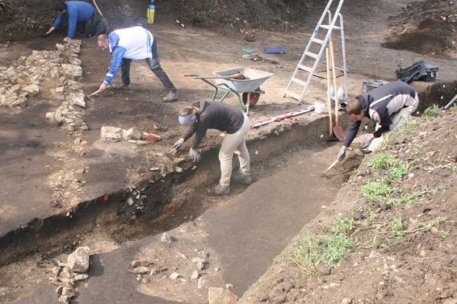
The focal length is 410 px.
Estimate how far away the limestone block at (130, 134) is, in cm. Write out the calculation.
Opposite edges: (122, 133), (141, 134)
Physical span ≈ 30.7 cm
Span in pixels = √((141 − 122)² + (134 − 133)²) = 19 px
Distance from the camera = focal length × physical span / span in pixels = 410 × 30.7 / 19 = 662.5 cm
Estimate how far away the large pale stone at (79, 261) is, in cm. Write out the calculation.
Opposite edges: (78, 247), (78, 273)
Physical span ≈ 29.6 cm
Span in pixels = 273 − 247 = 26 px
Distance from the camera = focal length × physical span / span in pixels = 410 × 29.6 / 26 = 466.8 cm
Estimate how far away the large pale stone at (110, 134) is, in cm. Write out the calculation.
Opposite edges: (100, 134), (122, 134)
Physical span ≈ 36.6 cm
Span in pixels = 122 − 100 = 22 px
Distance from the camera = focal length × physical span / span in pixels = 410 × 36.6 / 22 = 682.1 cm
